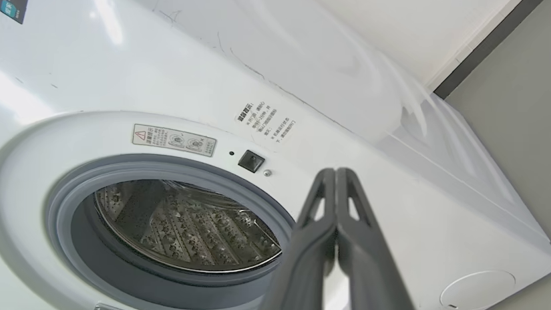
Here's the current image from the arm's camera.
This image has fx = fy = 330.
The depth of the spot at x=45, y=138 is 377 millimetres.
Taking depth into account, the spot at x=45, y=138 and the spot at x=23, y=307 are 359 millimetres apart.
From the viewpoint, the spot at x=96, y=284 is farther than the spot at x=267, y=173 by approximately 162 millimetres.
The camera's distance to the spot at x=446, y=230 comes out to 379 millimetres.
